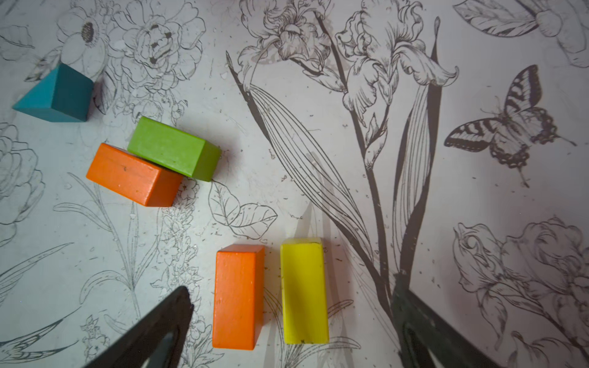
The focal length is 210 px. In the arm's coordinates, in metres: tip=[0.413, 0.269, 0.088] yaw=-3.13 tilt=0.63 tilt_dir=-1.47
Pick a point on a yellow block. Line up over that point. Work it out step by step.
Yellow block: pixel (301, 252)
Going straight down, the gripper lands at: (295, 272)
Gap right in the picture ≈ 0.004 m
Gap up in the picture ≈ 0.012 m
Picture right, in the arm's axes = (cos(yaw), sin(yaw)) = (cos(-3.13), sin(-3.13)) = (-1.000, -0.012)
Picture up, in the arm's axes = (-sin(yaw), cos(yaw)) = (0.012, -1.000)
Move = gap right × picture right + gap up × picture up = 0.004 × (-1.000, -0.012) + 0.012 × (0.012, -1.000) = (-0.004, -0.012) m
Target = tip + move = (0.413, 0.269) + (-0.004, -0.012) = (0.409, 0.257) m
Distance to move = √((-0.004)² + (-0.012)²) = 0.013 m
Lined up already (within 0.02 m)? 0.013 < 0.02, so yes
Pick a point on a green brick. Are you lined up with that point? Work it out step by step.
Green brick: pixel (160, 143)
Going straight down, the gripper lands at: (295, 272)
Gap right in the picture ≈ -0.107 m
Gap up in the picture ≈ 0.086 m
Picture right, in the arm's axes = (cos(yaw), sin(yaw)) = (cos(-3.13), sin(-3.13)) = (-1.000, -0.012)
Picture up, in the arm's axes = (-sin(yaw), cos(yaw)) = (0.012, -1.000)
Move = gap right × picture right + gap up × picture up = -0.107 × (-1.000, -0.012) + 0.086 × (0.012, -1.000) = (0.108, -0.085) m
Target = tip + move = (0.413, 0.269) + (0.108, -0.085) = (0.521, 0.184) m
Distance to move = √(0.108² + (-0.085)²) = 0.137 m
Lined up (within 0.02 m)? 0.137 ≥ 0.02, so no
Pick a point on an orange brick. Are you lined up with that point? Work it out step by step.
Orange brick: pixel (238, 315)
Going straight down, the gripper lands at: (295, 272)
Gap right in the picture ≈ -0.039 m
Gap up in the picture ≈ -0.028 m
Picture right, in the arm's axes = (cos(yaw), sin(yaw)) = (cos(-3.13), sin(-3.13)) = (-1.000, -0.012)
Picture up, in the arm's axes = (-sin(yaw), cos(yaw)) = (0.012, -1.000)
Move = gap right × picture right + gap up × picture up = -0.039 × (-1.000, -0.012) + (-0.028) × (0.012, -1.000) = (0.039, 0.028) m
Target = tip + move = (0.413, 0.269) + (0.039, 0.028) = (0.452, 0.297) m
Distance to move = √(0.039² + 0.028²) = 0.048 m
Lined up (within 0.02 m)? 0.048 ≥ 0.02, so no
